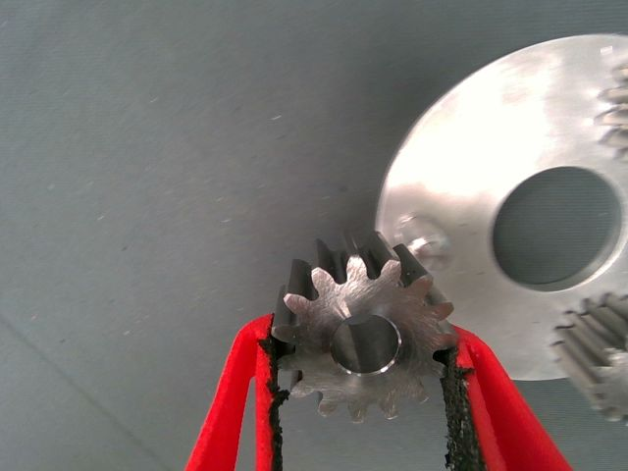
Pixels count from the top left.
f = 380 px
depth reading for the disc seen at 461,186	137mm
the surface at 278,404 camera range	73mm
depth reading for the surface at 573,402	177mm
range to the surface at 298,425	190mm
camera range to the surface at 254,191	151mm
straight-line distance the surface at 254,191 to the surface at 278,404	95mm
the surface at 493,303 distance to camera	152mm
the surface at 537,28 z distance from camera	128mm
